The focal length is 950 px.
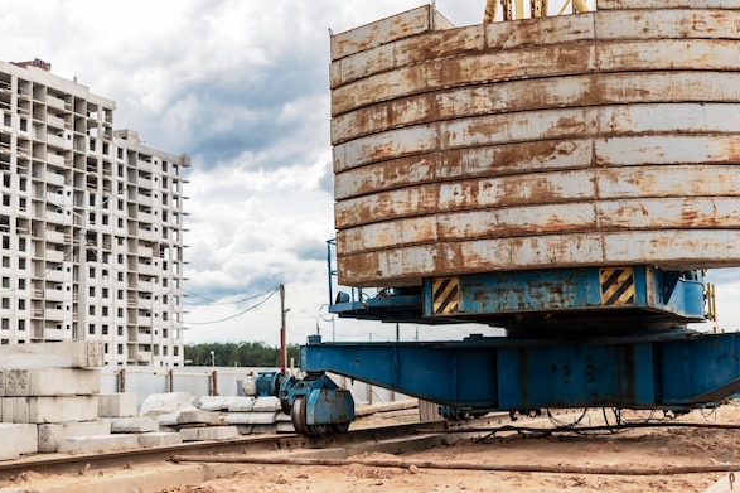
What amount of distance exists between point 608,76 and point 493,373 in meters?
4.84

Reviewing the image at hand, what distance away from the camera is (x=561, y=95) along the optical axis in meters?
11.4

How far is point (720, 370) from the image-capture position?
12.6 metres

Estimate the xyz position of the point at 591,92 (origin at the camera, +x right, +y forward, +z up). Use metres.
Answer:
(2.64, 11.31, 1.83)

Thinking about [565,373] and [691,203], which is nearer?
[691,203]

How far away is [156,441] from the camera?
14.0 m

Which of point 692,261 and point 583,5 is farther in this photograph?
point 583,5

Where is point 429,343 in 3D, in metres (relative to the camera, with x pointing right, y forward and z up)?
(0.87, 13.95, -1.42)

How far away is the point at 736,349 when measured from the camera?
491 inches

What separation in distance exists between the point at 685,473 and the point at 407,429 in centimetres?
712

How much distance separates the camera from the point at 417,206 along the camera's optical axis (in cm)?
1202

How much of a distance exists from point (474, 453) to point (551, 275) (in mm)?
2663

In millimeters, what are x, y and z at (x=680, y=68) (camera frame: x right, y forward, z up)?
(3688, 11316, 2114)

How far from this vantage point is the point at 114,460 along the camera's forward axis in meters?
10.5

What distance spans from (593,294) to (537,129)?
6.83 ft

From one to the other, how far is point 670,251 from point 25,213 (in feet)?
242

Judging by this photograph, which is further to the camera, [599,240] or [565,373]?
[565,373]

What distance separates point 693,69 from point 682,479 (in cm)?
501

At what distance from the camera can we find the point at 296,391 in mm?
14083

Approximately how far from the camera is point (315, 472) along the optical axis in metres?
10.5

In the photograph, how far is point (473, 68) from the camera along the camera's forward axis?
11.8 m
